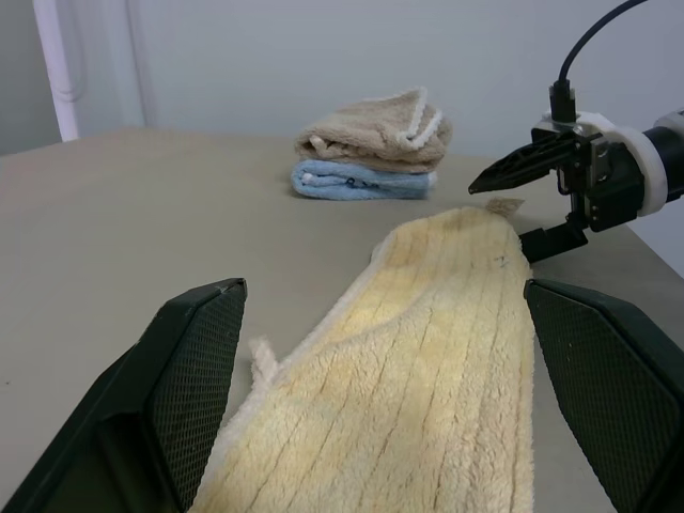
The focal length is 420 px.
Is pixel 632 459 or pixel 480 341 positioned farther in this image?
pixel 480 341

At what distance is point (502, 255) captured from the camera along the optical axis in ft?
1.01

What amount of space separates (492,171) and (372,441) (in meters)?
0.20

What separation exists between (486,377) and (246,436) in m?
0.11

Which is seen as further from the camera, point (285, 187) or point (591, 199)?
point (285, 187)

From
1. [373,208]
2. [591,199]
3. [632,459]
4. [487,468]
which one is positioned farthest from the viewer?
[373,208]

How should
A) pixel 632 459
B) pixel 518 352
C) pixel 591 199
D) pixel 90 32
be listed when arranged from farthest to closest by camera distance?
1. pixel 90 32
2. pixel 591 199
3. pixel 518 352
4. pixel 632 459

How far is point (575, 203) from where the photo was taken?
31.0cm

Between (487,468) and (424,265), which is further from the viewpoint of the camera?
(424,265)

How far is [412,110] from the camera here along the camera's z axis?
1.519ft

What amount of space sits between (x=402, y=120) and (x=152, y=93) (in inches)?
26.44

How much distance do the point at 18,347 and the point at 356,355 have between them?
18.3 cm

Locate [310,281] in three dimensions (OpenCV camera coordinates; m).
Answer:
(-0.021, 0.015, 0.302)

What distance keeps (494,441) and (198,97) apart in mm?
886

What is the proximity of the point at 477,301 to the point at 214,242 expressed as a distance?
21.8 centimetres

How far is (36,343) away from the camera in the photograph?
0.23m

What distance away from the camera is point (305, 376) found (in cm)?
20.2

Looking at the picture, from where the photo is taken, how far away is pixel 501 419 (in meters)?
0.18

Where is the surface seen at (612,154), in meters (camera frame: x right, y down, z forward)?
(0.178, -0.069, 0.275)

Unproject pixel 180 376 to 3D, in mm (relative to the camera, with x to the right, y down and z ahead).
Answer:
(-25, 18, 67)

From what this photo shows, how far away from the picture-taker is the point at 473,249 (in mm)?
319

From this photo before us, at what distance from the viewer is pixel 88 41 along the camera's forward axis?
0.86 m

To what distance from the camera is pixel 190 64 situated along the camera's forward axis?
0.84 meters
